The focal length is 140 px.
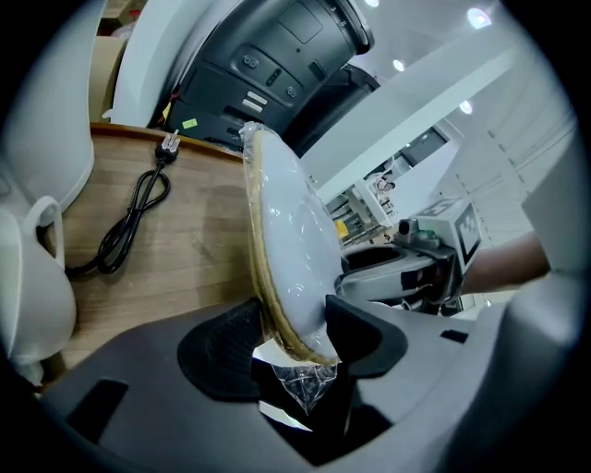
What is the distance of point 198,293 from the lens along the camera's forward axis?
0.380 feet

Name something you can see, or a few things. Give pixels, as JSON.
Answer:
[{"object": "black cord", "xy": [133, 222]}]

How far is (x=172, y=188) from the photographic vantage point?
0.137m

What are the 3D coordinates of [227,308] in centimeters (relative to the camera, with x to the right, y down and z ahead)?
(-3.7, 4.2, 6.7)

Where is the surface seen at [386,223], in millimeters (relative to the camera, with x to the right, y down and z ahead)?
(496, -49, 667)

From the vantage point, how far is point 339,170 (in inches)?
23.46

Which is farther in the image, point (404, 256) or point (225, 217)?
point (225, 217)

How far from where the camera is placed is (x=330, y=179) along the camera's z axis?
629 millimetres

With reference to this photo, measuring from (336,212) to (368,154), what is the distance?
0.930m

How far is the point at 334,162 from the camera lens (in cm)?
60.9

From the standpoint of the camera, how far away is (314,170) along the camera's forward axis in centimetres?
68.1

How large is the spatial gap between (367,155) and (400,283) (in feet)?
2.105

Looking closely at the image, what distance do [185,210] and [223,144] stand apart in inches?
24.63

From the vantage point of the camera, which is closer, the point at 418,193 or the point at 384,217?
the point at 384,217

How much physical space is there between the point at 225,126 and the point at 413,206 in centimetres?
564.4

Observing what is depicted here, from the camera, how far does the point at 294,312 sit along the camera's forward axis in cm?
8.5

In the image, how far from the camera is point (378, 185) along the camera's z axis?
9.569 ft

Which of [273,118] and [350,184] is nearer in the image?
[273,118]
